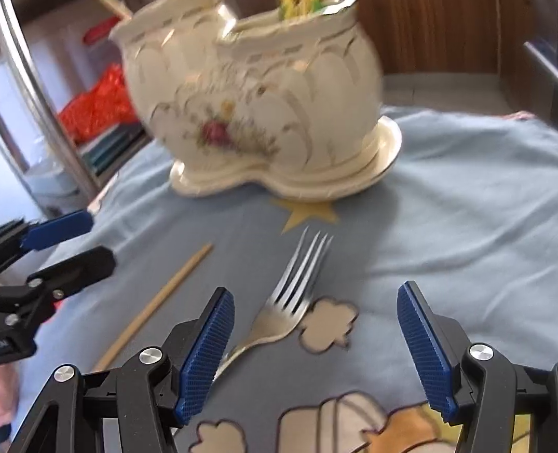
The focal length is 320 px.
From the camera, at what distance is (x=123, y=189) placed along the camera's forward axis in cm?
30.0

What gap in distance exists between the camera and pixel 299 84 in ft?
0.463

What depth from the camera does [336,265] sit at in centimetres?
17.1

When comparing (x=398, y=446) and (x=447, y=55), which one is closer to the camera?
(x=398, y=446)

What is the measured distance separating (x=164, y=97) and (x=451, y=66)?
145.7 centimetres

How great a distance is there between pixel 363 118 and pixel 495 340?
0.131 meters

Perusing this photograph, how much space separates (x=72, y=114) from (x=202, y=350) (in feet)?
2.303

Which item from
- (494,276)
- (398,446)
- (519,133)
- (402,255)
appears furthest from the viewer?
(519,133)

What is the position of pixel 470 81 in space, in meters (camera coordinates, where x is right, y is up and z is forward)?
(0.871, 0.674, 1.173)

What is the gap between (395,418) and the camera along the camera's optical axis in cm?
10.6

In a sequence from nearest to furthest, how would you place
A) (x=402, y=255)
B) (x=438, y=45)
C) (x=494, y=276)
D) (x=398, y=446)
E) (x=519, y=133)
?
(x=398, y=446) < (x=494, y=276) < (x=402, y=255) < (x=519, y=133) < (x=438, y=45)

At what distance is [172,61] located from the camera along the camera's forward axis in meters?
0.163

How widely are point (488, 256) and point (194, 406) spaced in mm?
148

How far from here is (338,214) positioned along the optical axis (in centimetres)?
19.7

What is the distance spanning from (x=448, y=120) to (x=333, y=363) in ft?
0.647

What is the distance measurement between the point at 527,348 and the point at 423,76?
149.6cm

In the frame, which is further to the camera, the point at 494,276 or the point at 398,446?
the point at 494,276

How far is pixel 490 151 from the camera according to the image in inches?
7.24

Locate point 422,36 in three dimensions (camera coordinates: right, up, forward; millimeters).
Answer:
(611, 840, 1119)

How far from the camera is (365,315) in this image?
0.473 ft

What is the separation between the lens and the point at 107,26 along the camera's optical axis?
2.104 feet

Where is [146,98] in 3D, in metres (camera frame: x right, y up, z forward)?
(-0.087, 0.079, 0.180)

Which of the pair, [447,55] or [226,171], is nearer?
[226,171]
